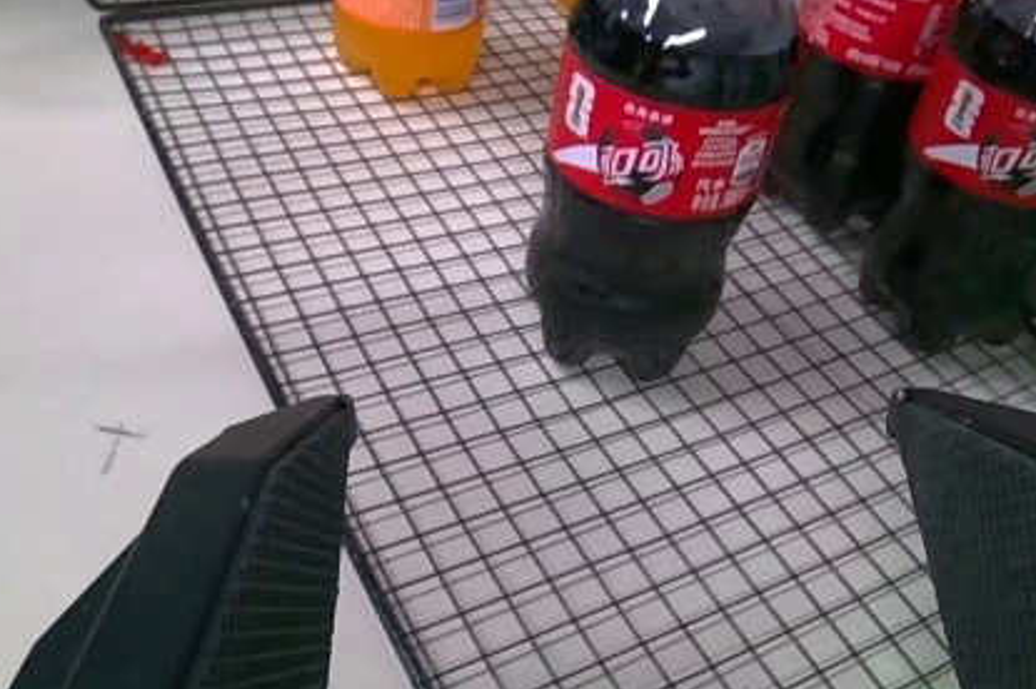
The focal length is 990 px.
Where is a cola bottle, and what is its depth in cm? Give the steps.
Pixel: (670, 101)
Edges: (563, 55), (785, 106)
Size in pixels = √((785 − 563)² + (106 − 55)²) = 228 px
Real size ≈ 5.9 cm
Depth = focal length × real size / size in pixels = 990 × 5.9 / 228 = 25.6 cm
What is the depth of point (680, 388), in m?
0.315
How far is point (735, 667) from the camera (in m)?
0.247
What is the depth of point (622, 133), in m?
0.253
